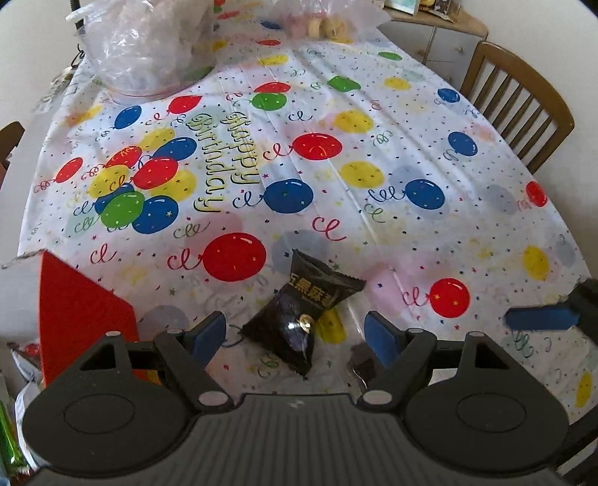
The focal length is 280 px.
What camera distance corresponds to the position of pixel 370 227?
0.232 meters

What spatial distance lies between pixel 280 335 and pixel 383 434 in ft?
0.426

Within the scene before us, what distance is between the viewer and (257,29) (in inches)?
16.77

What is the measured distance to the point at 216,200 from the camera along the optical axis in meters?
0.241

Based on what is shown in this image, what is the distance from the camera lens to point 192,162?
0.854 feet

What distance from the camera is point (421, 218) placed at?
239mm

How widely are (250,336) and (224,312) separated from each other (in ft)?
0.092

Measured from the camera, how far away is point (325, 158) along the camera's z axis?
26.6cm

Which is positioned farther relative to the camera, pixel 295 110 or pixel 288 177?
pixel 295 110

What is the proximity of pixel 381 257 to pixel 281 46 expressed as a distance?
0.404 meters

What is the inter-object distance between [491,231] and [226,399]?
11.22 inches

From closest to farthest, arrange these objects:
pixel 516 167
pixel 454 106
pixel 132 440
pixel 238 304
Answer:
pixel 132 440
pixel 238 304
pixel 516 167
pixel 454 106

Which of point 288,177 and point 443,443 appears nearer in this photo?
point 443,443

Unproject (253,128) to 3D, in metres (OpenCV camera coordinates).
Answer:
(-0.047, -0.133, 0.284)

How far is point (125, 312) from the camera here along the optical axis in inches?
6.89

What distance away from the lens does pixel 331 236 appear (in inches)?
8.94

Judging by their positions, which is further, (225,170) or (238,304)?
(225,170)

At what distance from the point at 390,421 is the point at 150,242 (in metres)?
0.229

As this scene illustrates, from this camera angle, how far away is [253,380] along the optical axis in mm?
176

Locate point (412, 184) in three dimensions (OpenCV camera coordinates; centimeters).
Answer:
(11.5, -6.4, 25.7)

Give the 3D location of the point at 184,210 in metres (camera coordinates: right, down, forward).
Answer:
(-0.100, -0.035, 0.236)

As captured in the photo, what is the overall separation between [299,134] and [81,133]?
31.8cm

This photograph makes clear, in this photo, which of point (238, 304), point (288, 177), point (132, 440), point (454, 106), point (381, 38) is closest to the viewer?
point (132, 440)
